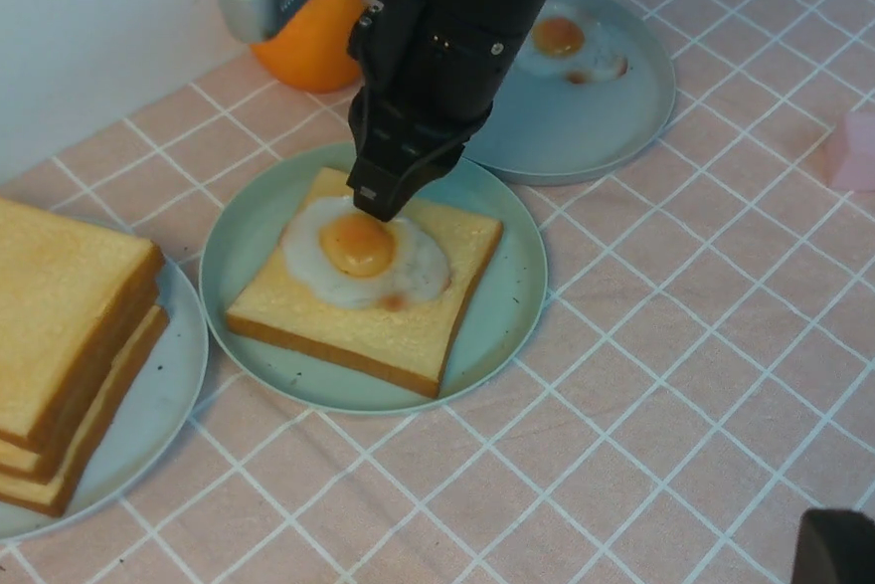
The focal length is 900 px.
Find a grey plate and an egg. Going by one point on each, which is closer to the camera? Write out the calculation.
Grey plate: at (566, 131), depth ≈ 62.1 cm
Egg: at (371, 263), depth ≈ 49.2 cm
Depths: 49.2 < 62.1
Closer: egg
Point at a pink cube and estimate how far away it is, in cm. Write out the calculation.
Location: (862, 146)
Edges: (863, 112), (863, 190)
Span in the image = 190 - 112 = 78 px
Physical span ≈ 5.6 cm
Distance from the camera = focal length × physical span / span in the image = 900 × 5.6 / 78 = 64.6 cm
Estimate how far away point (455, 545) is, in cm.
44.9
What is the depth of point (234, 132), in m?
0.587
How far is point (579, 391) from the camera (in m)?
0.510
